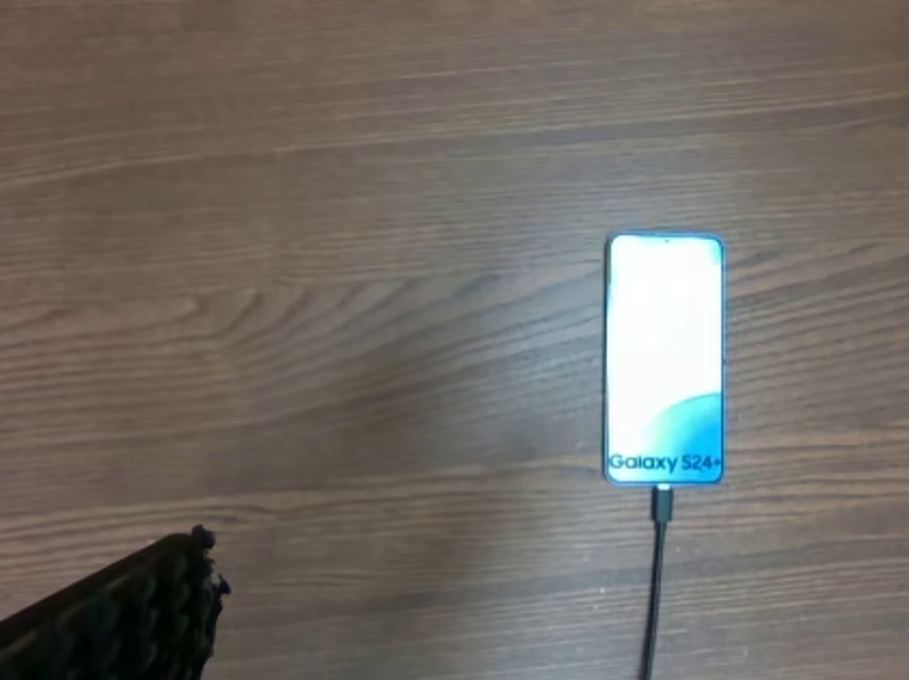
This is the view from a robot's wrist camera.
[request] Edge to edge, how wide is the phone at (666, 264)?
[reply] 76 mm
